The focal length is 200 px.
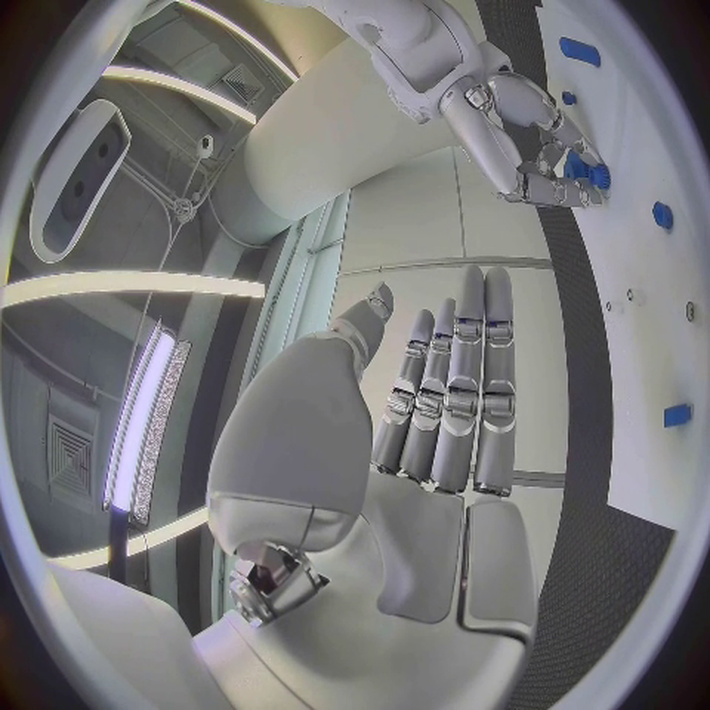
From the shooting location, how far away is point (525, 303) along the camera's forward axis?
2.574 feet

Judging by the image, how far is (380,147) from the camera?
100.9 centimetres

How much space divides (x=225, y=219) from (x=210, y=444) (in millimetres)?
1857

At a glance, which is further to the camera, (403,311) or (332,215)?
(332,215)

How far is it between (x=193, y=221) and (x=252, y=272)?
0.783 meters

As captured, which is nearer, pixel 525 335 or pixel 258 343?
pixel 525 335

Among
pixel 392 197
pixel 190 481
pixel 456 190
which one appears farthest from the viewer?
pixel 190 481

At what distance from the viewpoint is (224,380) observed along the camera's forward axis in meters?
1.881

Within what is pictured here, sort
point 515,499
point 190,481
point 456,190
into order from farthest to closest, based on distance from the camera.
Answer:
point 190,481
point 456,190
point 515,499

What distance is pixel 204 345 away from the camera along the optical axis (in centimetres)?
172.6

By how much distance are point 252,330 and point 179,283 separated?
832mm

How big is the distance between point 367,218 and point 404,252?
1.482ft

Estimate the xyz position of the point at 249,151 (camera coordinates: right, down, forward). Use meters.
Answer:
(-0.764, -1.170, 1.009)

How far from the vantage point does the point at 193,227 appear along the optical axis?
4.715 feet

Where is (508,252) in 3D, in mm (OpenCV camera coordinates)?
(811, -463, 852)

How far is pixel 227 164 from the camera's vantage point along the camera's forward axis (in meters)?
1.232

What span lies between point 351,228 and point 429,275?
2.495 feet

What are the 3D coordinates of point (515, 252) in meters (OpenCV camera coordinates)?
(0.848, -0.461, 0.830)

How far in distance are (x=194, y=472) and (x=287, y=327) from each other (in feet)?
5.659

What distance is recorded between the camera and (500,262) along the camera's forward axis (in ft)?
2.859

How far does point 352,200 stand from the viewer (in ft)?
5.004

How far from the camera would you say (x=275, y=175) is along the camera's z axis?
1158 mm
